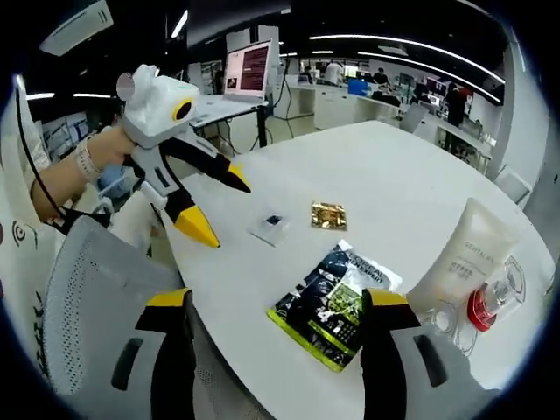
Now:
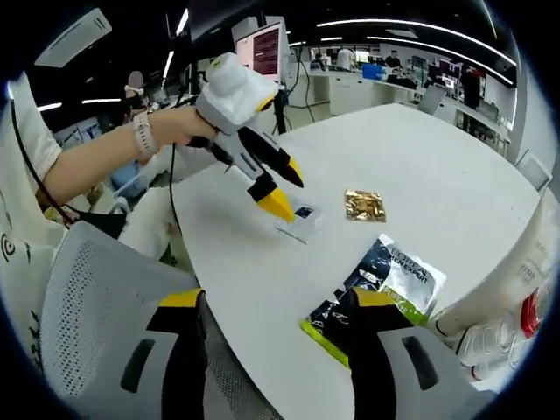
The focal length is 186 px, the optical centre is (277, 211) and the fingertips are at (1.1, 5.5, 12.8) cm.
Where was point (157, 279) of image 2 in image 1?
[145, 272]
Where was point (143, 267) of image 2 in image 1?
[134, 260]
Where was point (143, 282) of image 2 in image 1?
[133, 274]
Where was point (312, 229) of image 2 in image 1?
[280, 234]
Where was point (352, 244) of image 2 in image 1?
[314, 248]
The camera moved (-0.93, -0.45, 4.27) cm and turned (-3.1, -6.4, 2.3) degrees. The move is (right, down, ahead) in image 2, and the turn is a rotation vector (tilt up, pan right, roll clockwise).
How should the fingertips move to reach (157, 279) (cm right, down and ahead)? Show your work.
In image 1: (145, 272)
Lens distortion: too large to triangulate
Estimated depth ~ 17.7 cm
Right of the camera ~ -14.3 cm
Down from the camera ~ 8.2 cm
From the fingertips = (right, down, depth) - fingertips = (-14.3, 8.2, 17.7) - (1.1, 5.5, 12.8) = (-15.4, 2.7, 4.9) cm
Would closing now pinch that exact spot? no
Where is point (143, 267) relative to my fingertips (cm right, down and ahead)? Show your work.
In image 1: (134, 260)
Lens distortion: too large to triangulate
Estimated depth ~ 16.3 cm
Right of the camera ~ -15.3 cm
Down from the camera ~ 6.4 cm
From the fingertips = (right, down, depth) - fingertips = (-15.3, 6.4, 16.3) - (1.1, 5.5, 12.8) = (-16.4, 0.9, 3.5) cm
Would closing now pinch that exact spot? no
